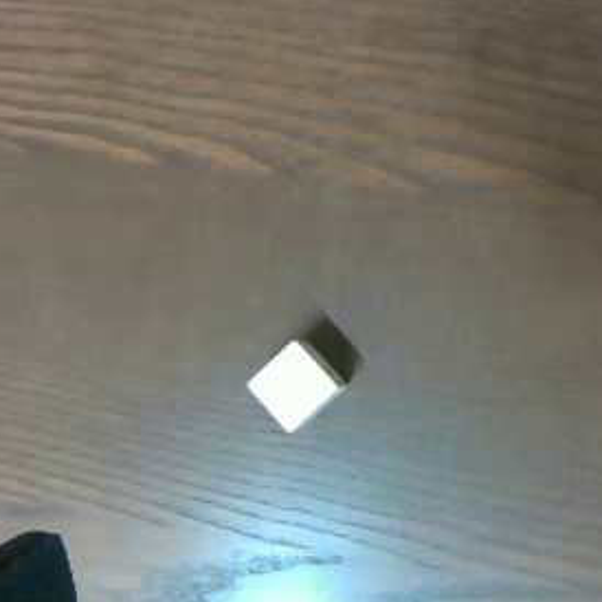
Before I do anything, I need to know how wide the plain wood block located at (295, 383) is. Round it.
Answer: Maybe 3 cm.
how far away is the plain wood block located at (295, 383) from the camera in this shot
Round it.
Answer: Close to 32 cm.
